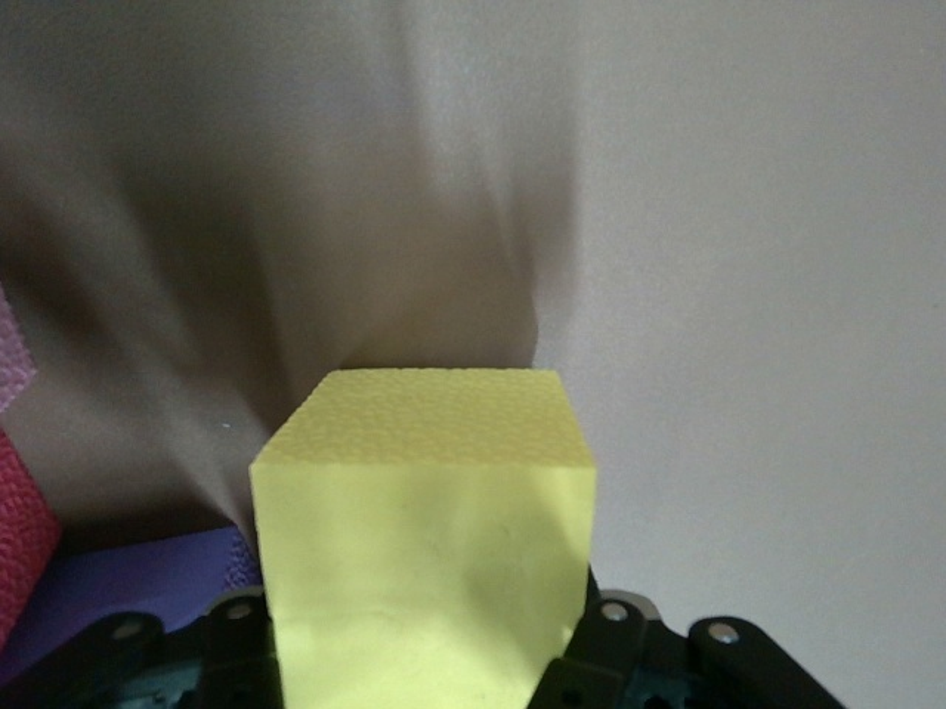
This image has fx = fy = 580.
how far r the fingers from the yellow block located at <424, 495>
74mm.
